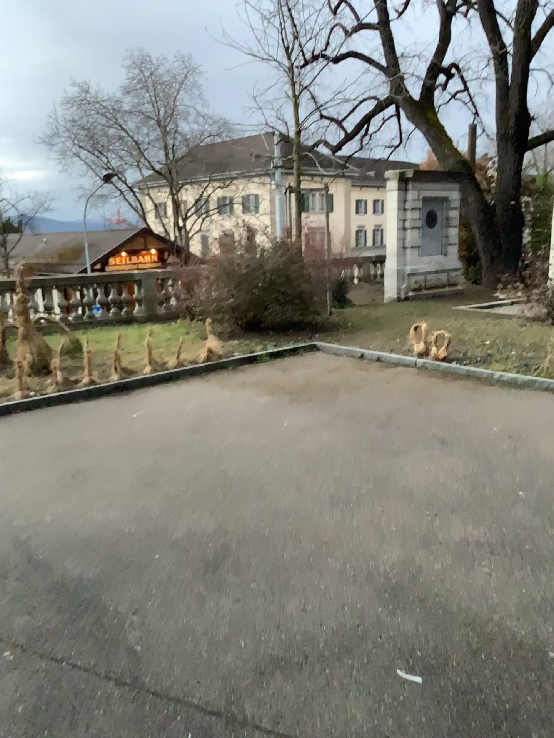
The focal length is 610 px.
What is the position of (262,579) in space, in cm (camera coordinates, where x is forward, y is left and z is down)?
(277, 6, 99)

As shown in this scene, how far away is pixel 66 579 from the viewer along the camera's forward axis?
9.26 feet

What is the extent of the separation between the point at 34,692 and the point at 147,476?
6.46 feet

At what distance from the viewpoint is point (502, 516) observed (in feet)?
10.8

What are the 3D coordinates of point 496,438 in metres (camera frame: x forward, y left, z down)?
(4.46, -1.60, 0.56)

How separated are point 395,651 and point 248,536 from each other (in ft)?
3.59

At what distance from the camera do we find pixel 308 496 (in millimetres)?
3646

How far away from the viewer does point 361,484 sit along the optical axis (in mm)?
3779

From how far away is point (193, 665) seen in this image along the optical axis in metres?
2.22

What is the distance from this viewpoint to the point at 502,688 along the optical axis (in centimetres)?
206

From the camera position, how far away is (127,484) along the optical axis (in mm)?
3914

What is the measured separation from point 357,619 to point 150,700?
0.85 meters

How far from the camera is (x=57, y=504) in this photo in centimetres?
366

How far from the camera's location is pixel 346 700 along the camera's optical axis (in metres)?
2.03

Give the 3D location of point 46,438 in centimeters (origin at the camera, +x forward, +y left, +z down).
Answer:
(489, 183, 62)

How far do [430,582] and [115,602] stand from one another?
1.37m
